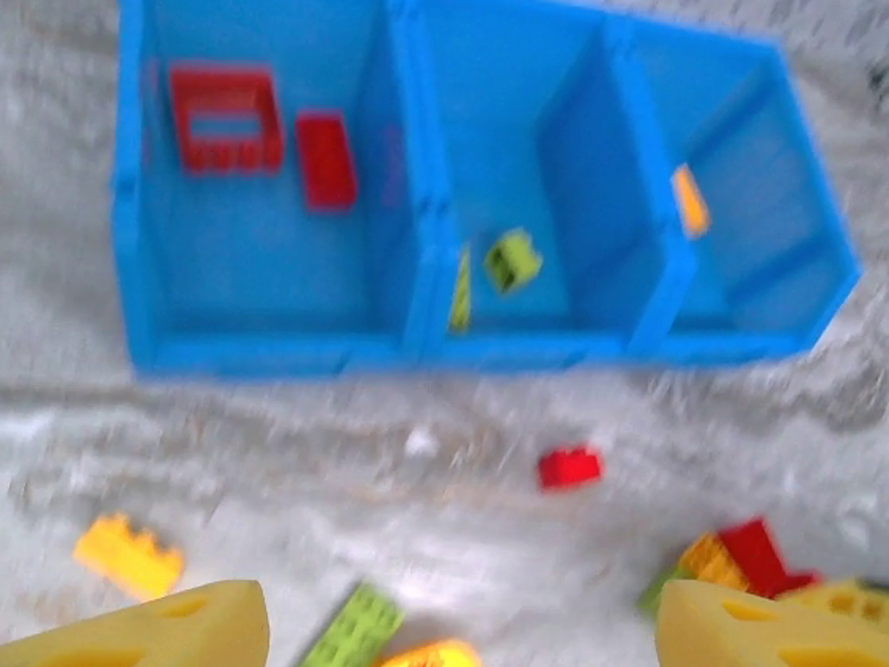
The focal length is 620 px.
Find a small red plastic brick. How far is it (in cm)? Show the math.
Location: (566, 468)
Endpoints: (540, 472), (601, 464)
Apparent size = √((601 - 540)² + (472 - 464)²) = 62 px
True size ≈ 4.0 cm
Distance from the camera = focal length · true size / apparent size = 620 · 4.0 / 62 = 40.0 cm
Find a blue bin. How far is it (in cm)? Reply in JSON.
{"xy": [499, 118], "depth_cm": 49.7}
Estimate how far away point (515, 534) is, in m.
0.403
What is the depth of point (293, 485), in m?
0.369
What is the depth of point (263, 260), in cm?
40.4
